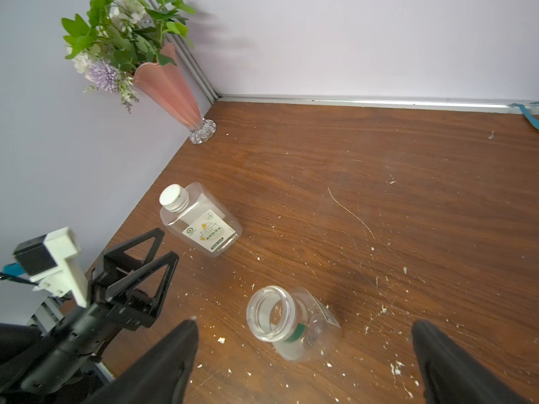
- If I'm setting the white ribbed bottle cap seen at (175, 197) down, will it need less room than the squarish bottle seen at (195, 217)?
- yes
- Could a hand that only just wraps around the white ribbed bottle cap seen at (175, 197) manage to wrap around the squarish bottle seen at (195, 217)?
- no
